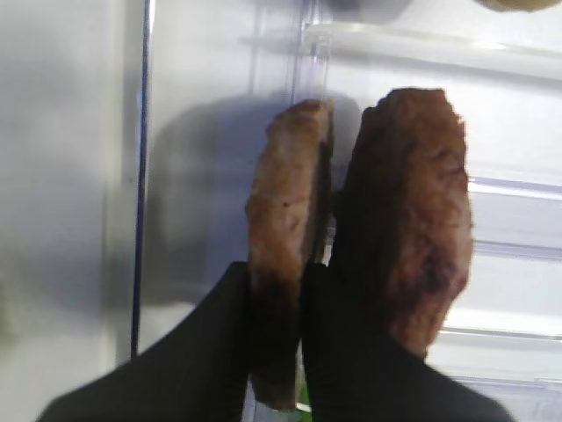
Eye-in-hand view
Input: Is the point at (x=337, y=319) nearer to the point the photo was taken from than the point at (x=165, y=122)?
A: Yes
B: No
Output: A
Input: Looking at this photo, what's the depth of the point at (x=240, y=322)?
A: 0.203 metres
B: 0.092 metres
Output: B
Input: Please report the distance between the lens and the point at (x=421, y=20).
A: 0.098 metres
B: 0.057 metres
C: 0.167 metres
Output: C
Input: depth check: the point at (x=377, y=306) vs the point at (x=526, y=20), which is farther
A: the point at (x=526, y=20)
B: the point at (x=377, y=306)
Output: A
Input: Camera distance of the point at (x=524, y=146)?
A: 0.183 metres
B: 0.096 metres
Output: A
